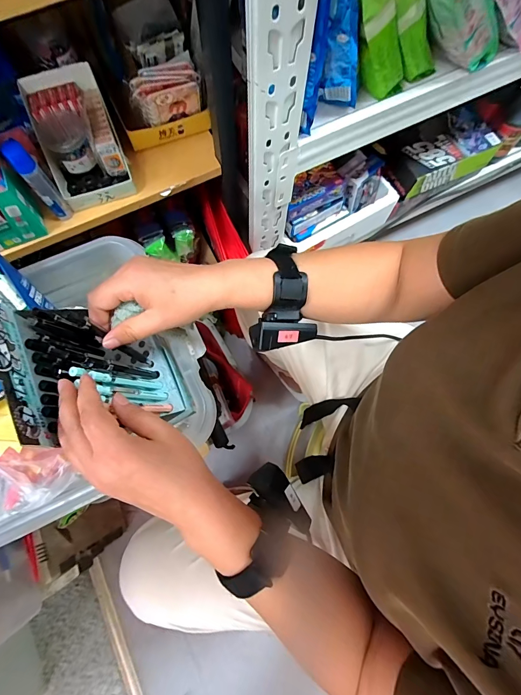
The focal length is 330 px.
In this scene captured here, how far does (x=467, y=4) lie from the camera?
0.450 m

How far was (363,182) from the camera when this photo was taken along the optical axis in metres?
0.763

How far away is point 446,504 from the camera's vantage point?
0.668 ft

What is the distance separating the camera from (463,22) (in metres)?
0.461

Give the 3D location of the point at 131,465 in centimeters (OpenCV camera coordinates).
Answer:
(-9.4, 8.6, 23.3)

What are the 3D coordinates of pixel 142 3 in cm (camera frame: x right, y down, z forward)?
(-19.0, -54.9, 54.0)

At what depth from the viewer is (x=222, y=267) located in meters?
0.322

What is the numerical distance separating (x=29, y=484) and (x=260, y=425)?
629 millimetres

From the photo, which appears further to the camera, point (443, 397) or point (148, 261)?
point (148, 261)

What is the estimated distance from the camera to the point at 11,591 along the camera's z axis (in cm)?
50.3

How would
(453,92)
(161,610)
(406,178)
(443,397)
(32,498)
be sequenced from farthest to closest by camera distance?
1. (406,178)
2. (453,92)
3. (161,610)
4. (32,498)
5. (443,397)

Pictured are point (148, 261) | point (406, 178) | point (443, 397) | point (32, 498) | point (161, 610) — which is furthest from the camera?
point (406, 178)

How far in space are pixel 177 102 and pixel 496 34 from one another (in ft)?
1.595

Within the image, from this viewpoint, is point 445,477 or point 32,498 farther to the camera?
point 32,498

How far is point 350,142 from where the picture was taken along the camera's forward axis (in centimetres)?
57.0

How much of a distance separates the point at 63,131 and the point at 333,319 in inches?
20.44

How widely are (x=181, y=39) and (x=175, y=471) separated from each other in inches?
23.42

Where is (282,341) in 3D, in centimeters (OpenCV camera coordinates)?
(2.2, -0.6, 35.2)

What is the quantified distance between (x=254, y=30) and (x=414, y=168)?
581 millimetres

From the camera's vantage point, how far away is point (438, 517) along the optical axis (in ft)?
0.670

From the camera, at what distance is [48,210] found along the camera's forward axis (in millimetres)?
518

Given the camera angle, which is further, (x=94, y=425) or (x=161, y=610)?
(x=161, y=610)

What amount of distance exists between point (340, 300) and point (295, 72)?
29.3 cm
